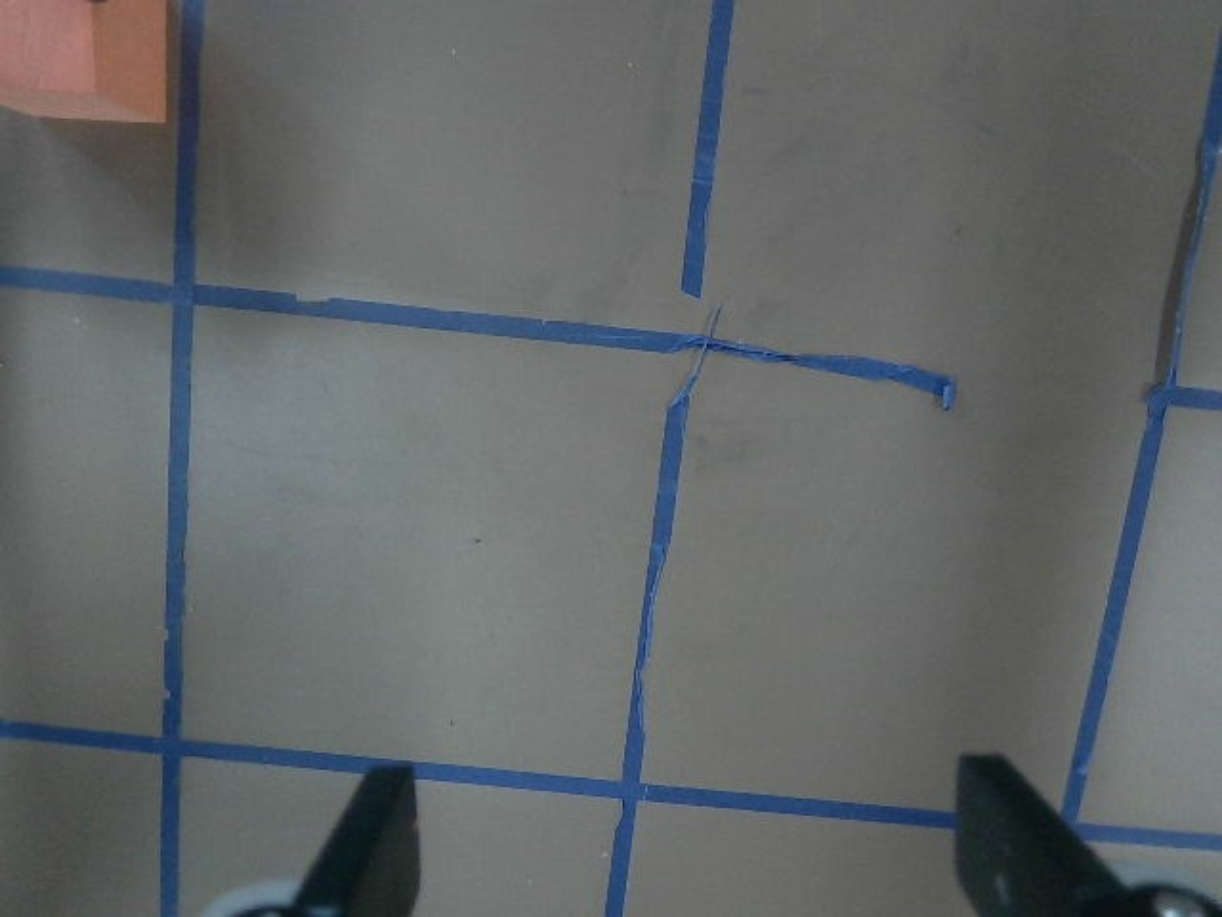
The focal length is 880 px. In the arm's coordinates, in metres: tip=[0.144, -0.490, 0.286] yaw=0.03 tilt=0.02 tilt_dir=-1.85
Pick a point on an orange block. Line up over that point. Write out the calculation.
Orange block: pixel (79, 58)
Spot straight below the gripper: (644, 508)
Offset right in the picture ~ -0.229 m
Offset up in the picture ~ 0.202 m
Picture right, in the arm's axes = (cos(yaw), sin(yaw)) = (cos(0.03), sin(0.03)) = (1.000, 0.030)
Picture up, in the arm's axes = (-sin(yaw), cos(yaw)) = (-0.030, 1.000)
Move = offset right * picture right + offset up * picture up = -0.229 * (1.000, 0.030) + 0.202 * (-0.030, 1.000) = (-0.235, 0.195) m
Target = tip + move = (0.144, -0.490) + (-0.235, 0.195) = (-0.091, -0.295) m
Distance to move = sqrt((-0.235)**2 + 0.195**2) = 0.305 m
Already lined up (within 0.02 m)? 0.305 >= 0.02, so no
